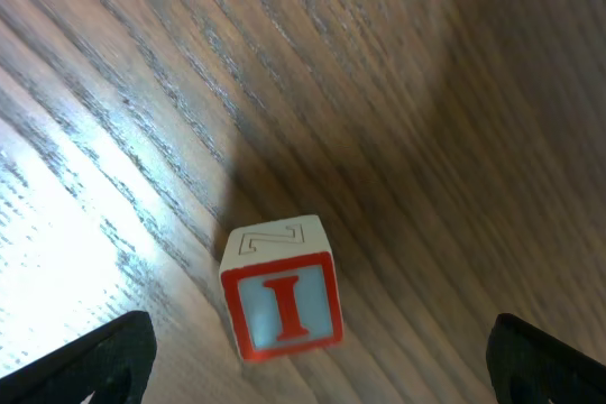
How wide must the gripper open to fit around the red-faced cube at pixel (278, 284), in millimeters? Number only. 29
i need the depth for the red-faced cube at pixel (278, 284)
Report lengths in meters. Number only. 0.097
